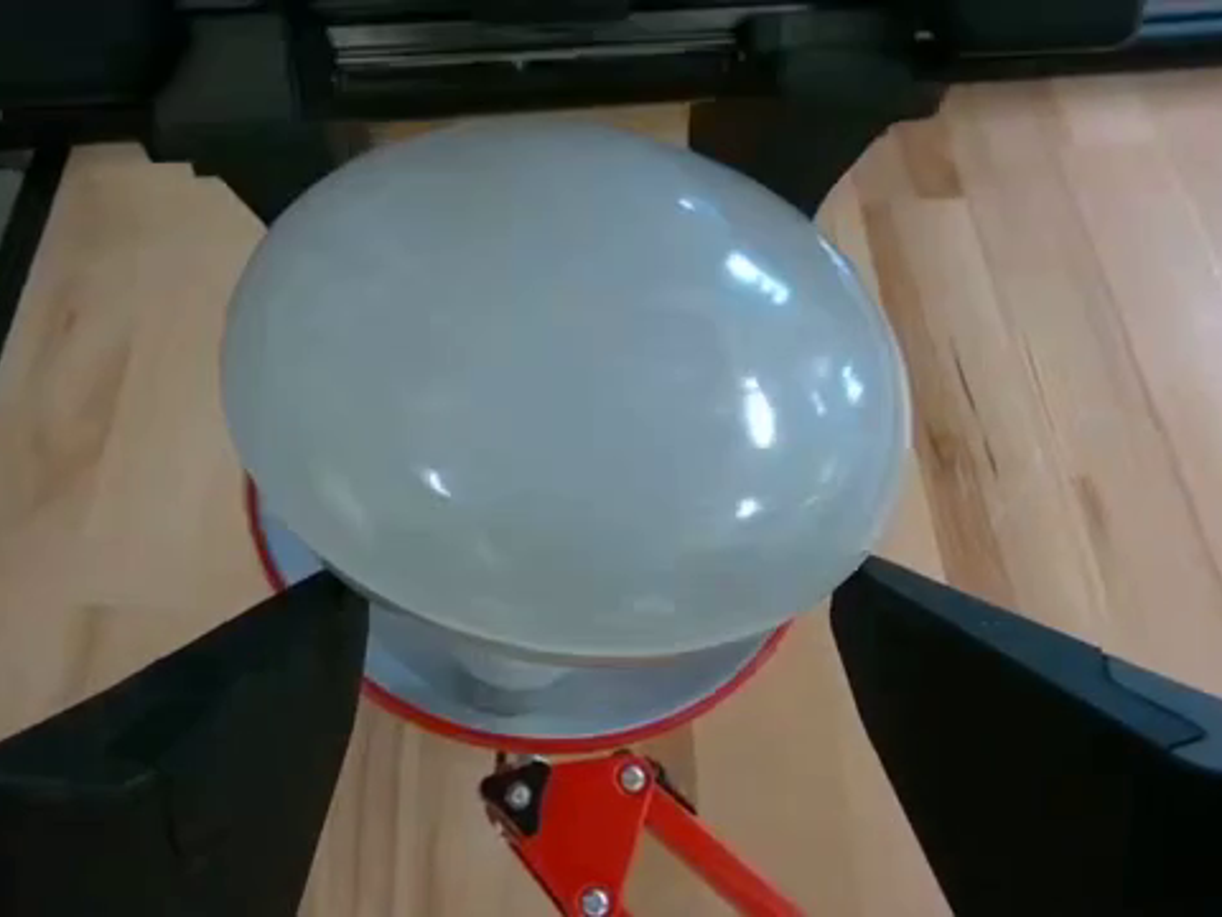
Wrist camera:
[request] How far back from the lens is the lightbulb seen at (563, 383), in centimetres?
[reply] ~8.7 cm.
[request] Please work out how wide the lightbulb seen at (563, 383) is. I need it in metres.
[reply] ~0.080 m.
